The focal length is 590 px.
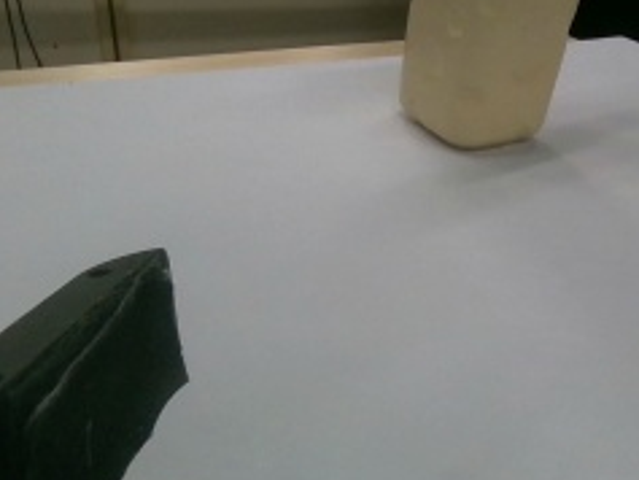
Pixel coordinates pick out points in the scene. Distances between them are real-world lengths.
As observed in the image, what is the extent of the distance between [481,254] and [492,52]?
0.413ft

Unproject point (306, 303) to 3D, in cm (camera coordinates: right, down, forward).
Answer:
(-0.5, 2.5, 23.7)

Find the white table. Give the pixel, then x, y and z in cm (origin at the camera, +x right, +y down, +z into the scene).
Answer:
(338, 262), at (0.9, 1.0, 26.0)

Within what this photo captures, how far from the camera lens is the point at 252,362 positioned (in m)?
0.21

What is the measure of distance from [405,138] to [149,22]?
4.197 ft

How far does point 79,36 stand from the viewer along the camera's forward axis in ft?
4.62

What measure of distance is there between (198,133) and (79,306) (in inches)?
11.52

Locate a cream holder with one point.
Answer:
[489, 47]

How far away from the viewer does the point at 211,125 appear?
14.51 inches

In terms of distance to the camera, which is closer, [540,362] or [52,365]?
[52,365]

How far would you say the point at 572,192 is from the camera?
0.33 metres

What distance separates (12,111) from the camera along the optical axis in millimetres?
365

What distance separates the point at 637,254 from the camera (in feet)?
0.91

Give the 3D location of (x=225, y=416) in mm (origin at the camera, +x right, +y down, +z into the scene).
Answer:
(-29, 56, 191)

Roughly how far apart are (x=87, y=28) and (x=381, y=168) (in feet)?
4.23

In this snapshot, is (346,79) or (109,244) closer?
(109,244)

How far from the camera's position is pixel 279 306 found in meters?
0.23

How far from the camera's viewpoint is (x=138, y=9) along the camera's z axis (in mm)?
1443

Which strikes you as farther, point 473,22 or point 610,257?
point 473,22
